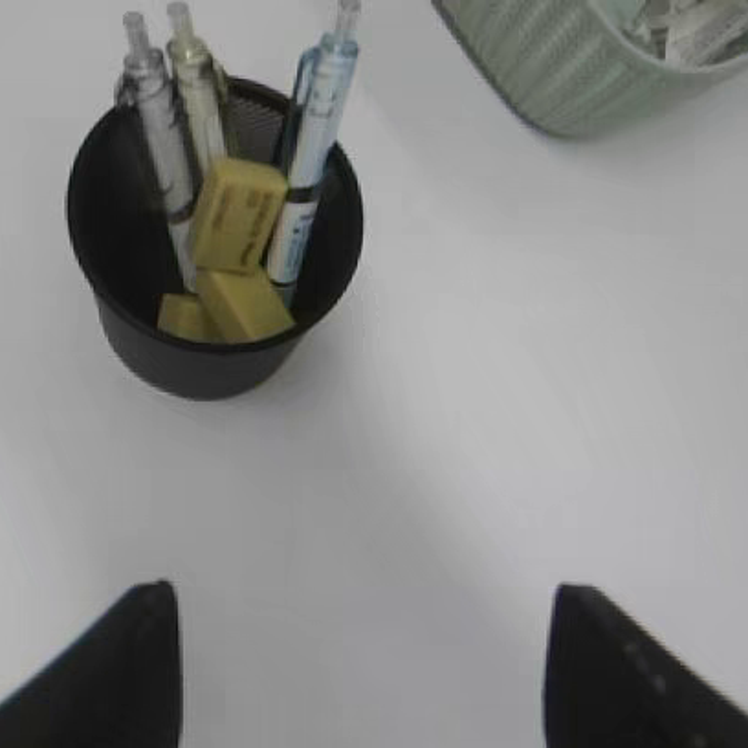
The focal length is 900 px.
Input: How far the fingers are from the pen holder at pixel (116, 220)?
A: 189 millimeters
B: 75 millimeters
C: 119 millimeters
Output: A
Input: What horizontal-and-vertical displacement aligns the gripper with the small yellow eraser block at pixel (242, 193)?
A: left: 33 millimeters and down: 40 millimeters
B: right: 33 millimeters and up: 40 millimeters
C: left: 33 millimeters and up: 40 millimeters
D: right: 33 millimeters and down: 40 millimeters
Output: C
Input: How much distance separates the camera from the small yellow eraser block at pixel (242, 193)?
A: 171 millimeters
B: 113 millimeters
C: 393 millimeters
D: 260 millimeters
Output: D
